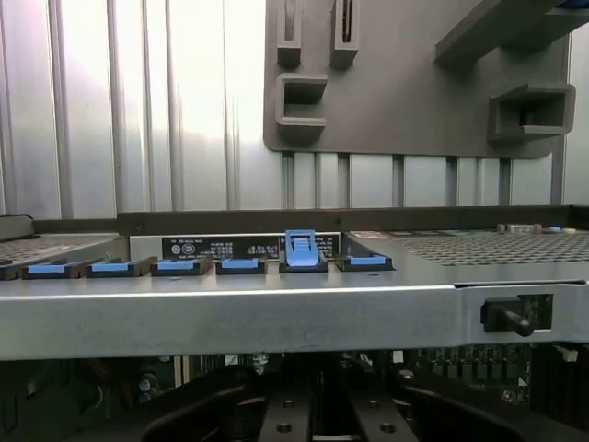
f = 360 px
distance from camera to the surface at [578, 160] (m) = 0.27
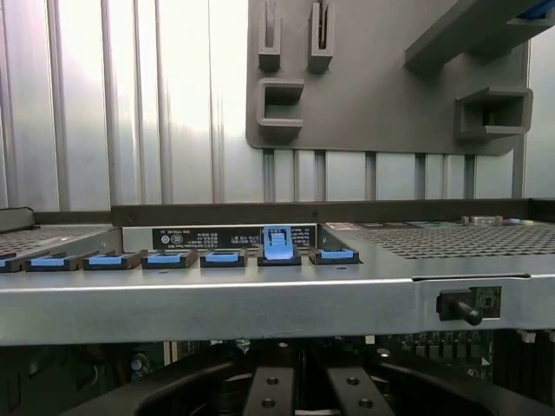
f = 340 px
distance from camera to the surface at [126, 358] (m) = 0.25
